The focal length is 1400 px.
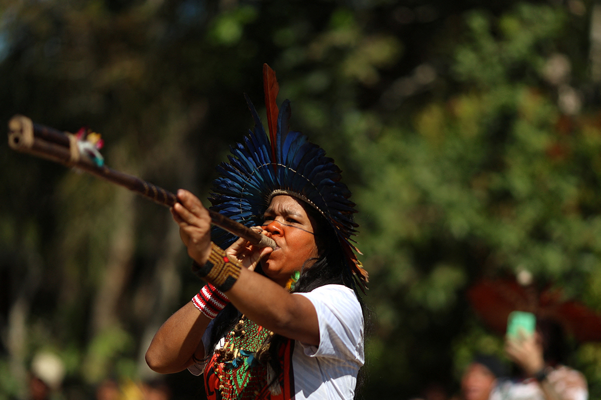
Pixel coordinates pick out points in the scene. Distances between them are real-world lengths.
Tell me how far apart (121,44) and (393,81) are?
4.90 metres

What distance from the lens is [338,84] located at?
16359 mm

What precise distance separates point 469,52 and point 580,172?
240 cm

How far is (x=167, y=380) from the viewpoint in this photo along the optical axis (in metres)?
20.9

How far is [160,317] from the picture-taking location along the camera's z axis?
60.3 ft

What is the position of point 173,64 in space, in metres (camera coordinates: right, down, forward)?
(-1.51, -1.62, 16.72)

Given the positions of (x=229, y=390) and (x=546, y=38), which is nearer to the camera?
(x=229, y=390)

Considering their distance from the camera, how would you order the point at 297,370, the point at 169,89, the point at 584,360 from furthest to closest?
the point at 169,89 → the point at 584,360 → the point at 297,370

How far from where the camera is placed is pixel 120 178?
3537 millimetres

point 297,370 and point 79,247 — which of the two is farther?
point 79,247

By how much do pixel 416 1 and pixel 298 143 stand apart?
14499 mm

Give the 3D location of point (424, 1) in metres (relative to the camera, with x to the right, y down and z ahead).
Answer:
(1.72, -2.75, 19.34)

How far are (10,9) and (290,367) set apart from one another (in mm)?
12609

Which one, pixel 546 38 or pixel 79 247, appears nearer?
pixel 546 38

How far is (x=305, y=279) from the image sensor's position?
4816mm

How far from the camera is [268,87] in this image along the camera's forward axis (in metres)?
5.48

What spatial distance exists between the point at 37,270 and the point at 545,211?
12672 millimetres

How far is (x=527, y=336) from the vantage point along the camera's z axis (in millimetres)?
8633

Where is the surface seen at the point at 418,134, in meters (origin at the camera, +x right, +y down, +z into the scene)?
(1.31, -0.73, 15.52)

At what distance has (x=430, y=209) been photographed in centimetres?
1416

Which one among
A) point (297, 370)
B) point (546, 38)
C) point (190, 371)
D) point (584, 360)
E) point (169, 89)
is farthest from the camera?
point (169, 89)

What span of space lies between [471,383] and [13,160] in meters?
8.43

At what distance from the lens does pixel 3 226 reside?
63.8 feet
